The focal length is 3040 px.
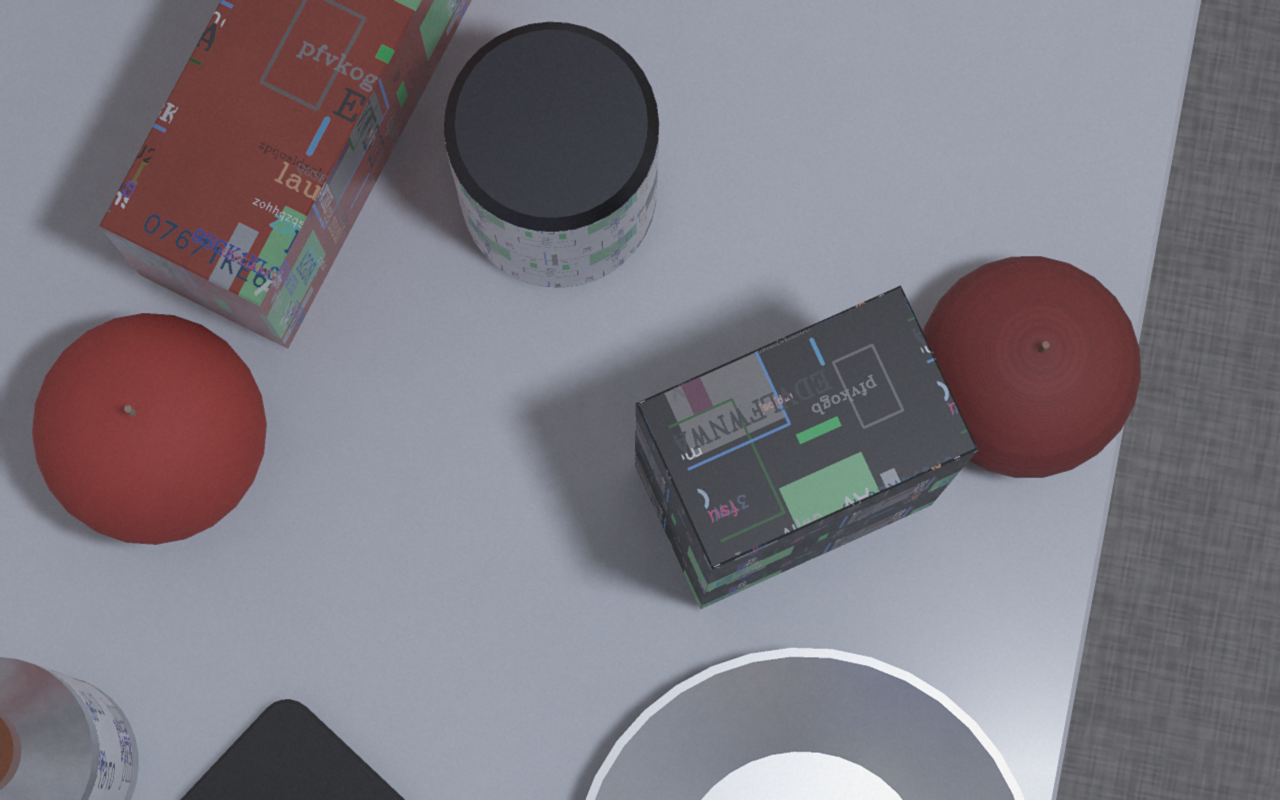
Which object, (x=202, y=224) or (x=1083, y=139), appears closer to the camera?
(x=202, y=224)

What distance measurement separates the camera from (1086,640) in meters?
1.79

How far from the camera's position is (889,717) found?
110.5cm

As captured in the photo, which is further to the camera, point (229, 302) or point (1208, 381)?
point (1208, 381)

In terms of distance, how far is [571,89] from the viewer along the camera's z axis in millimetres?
1042

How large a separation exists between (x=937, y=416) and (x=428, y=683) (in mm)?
245

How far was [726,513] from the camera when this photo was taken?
38.36 inches

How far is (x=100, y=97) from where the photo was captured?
115.4 centimetres

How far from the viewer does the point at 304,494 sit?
113.2 centimetres

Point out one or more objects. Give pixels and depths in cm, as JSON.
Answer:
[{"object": "can", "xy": [554, 152], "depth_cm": 103.9}]

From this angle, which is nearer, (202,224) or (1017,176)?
(202,224)

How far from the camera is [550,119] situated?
3.415 feet

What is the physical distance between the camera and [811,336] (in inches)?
38.71

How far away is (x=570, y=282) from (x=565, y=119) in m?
0.10

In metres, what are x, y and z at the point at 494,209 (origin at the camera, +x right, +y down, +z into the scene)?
(-0.050, -0.065, 1.038)

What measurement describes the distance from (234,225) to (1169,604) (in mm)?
883

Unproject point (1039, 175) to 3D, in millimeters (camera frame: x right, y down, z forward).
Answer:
(151, -85, 1151)

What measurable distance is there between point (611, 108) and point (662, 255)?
115 mm
